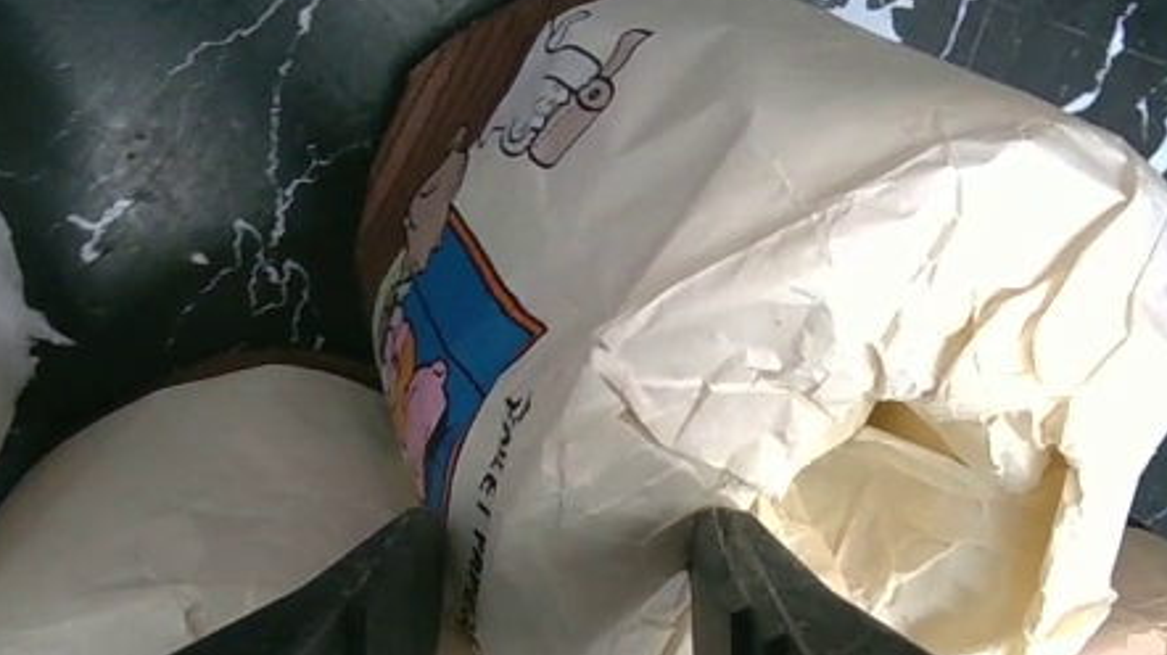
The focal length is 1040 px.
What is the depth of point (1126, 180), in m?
0.126
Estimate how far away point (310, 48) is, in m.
0.210
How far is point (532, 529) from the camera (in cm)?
13.4
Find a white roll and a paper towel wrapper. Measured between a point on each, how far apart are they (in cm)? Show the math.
White roll: pixel (225, 487), depth ~ 16.6 cm
Paper towel wrapper: pixel (687, 223), depth ~ 12.5 cm
Difference in the image plane ~ 7.9 cm
Depth difference = 16.6 - 12.5 = 4.1 cm
Straight-line distance = sqrt(difference in the image plane**2 + depth difference**2) = sqrt(7.9**2 + 4.1**2) = 8.9 cm
